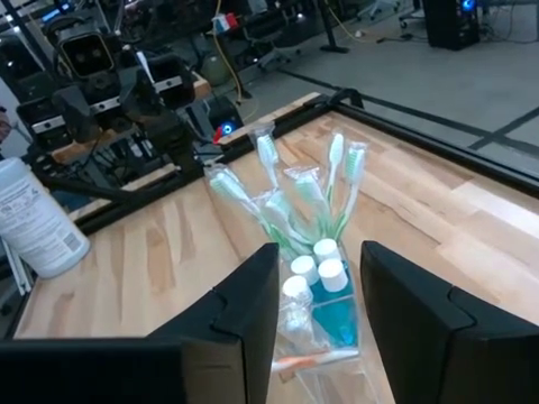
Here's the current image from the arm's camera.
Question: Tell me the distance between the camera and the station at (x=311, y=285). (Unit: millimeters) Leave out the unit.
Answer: 331

